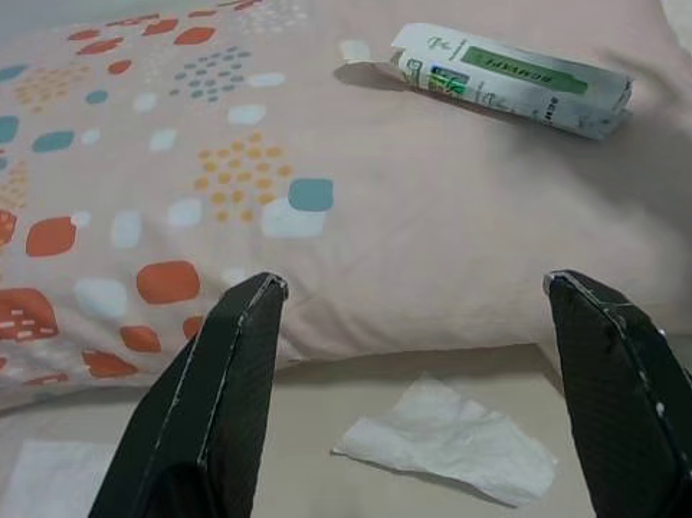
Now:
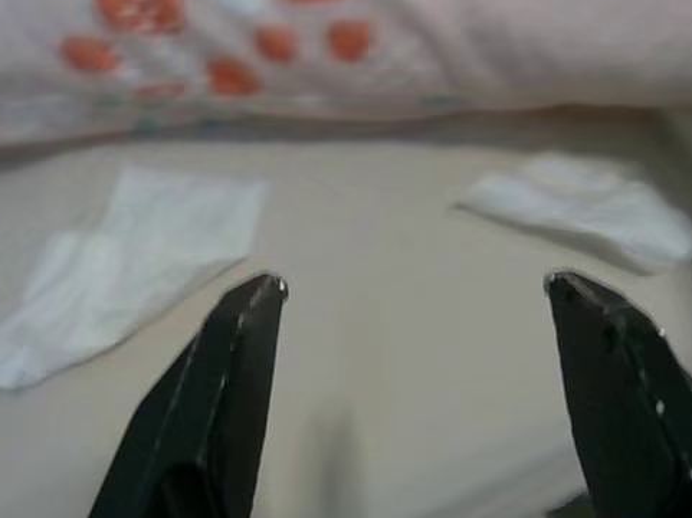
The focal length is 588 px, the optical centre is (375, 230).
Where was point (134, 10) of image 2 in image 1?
[13, 322]
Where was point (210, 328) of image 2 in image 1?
on the gripper
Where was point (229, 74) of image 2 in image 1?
[105, 362]
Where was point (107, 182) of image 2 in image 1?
[8, 456]
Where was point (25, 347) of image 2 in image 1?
out of view
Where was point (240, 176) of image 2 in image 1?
hidden
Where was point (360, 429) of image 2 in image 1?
out of view
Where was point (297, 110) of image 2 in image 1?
hidden
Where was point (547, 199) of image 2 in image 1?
[413, 438]
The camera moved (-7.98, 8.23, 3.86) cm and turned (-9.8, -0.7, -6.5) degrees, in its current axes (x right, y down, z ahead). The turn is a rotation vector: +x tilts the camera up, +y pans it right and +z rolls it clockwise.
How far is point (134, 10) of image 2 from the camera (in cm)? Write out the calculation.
Same point in image 1: (13, 322)
Lens distortion: small
Corrected for the turn = (13, 322) rotated by (9.8, 0.7, 6.5) degrees = (23, 180)
Shift in y = 180 - 10 = 170 px
Pixels from centre = 180 - 230 = -50 px
Depth = (focal length * move down - pixels from centre * move ahead) / shift = (588 * 8.23 - (-50) * 3.86) / 170 = (4839.24 - (-193)) / 170 = 5032.24 / 170 = 29.6 cm
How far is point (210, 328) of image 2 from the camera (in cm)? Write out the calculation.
Same point in image 1: it moves with the camera, so can't triangulate
Estimated depth ~ 8.6 cm
